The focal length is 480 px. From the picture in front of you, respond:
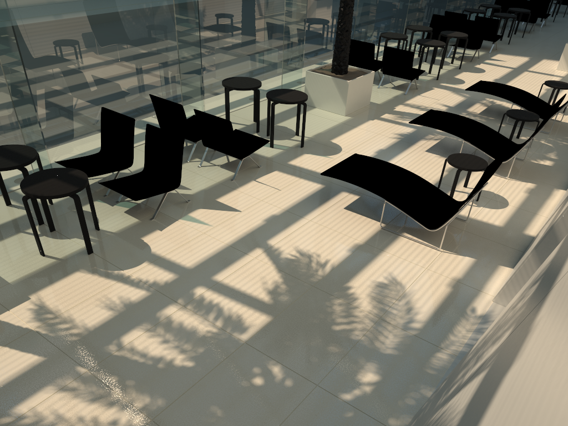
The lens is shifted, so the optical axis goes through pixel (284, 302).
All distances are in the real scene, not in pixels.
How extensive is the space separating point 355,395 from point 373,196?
3.72 m

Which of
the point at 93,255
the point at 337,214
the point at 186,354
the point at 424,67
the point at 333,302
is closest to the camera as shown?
the point at 186,354

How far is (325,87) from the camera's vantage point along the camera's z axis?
9432 mm

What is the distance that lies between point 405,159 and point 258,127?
8.63ft

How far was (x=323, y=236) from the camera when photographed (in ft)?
19.9

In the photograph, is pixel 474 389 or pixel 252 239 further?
pixel 252 239

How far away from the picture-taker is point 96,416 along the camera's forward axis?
3.84 meters

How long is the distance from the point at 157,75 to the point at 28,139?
7.83 ft

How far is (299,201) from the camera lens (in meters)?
6.72

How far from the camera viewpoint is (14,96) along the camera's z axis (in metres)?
5.99

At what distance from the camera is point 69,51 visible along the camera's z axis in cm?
639

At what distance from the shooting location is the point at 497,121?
966 cm

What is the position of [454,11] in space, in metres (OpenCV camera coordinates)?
(5.32, -9.12, 15.13)

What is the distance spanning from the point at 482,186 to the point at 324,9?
661cm

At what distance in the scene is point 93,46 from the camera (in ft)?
21.7

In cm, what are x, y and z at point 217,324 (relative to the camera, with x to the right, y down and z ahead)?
(-65, 21, 472)

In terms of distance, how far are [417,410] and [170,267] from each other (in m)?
3.05

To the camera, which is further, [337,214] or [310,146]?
[310,146]

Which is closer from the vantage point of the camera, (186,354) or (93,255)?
(186,354)

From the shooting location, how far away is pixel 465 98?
10.8 meters

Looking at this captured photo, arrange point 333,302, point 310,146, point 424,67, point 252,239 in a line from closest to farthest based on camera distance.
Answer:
point 333,302 → point 252,239 → point 310,146 → point 424,67

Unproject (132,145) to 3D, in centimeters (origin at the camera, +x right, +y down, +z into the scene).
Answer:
(-206, -215, 659)

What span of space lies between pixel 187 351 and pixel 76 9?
4.95m
